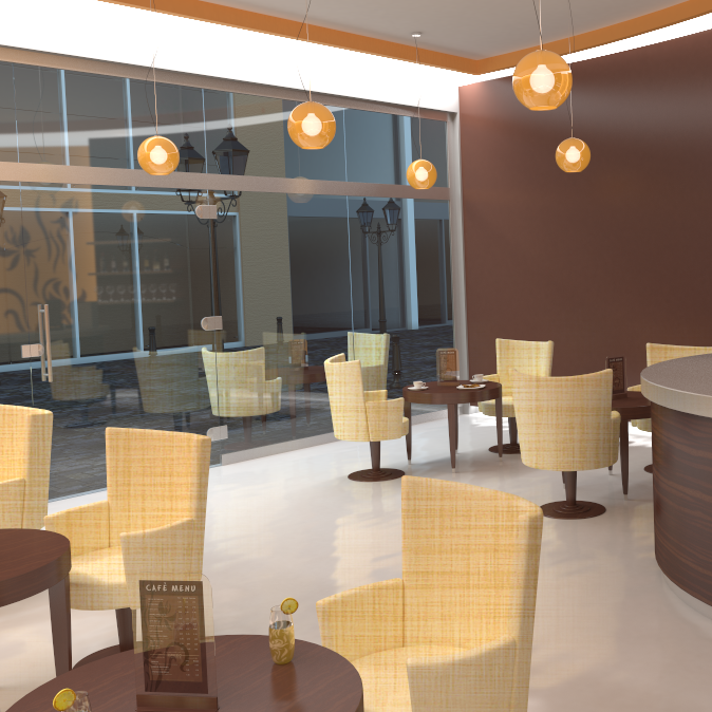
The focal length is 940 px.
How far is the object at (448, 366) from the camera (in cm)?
827.5
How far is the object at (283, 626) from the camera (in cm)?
253.1
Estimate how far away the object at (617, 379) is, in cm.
714.5
